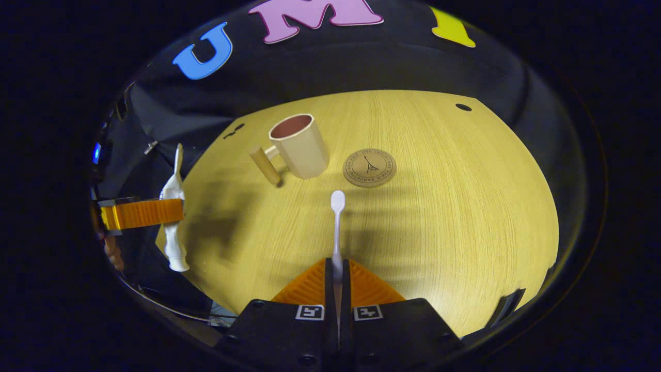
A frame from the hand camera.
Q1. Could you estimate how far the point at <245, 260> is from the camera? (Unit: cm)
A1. About 22.8 centimetres

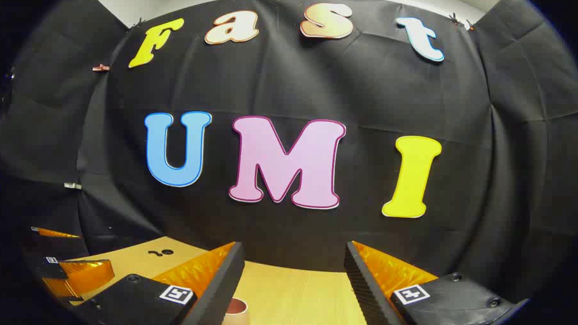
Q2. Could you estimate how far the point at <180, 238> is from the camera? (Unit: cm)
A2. About 76.3 centimetres

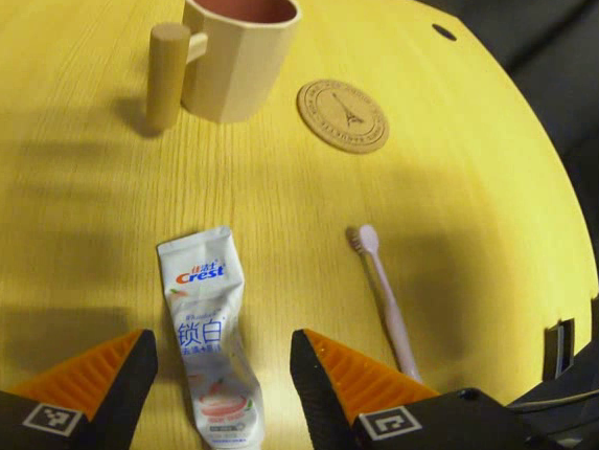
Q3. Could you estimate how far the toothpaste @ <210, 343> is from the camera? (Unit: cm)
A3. About 16.1 centimetres

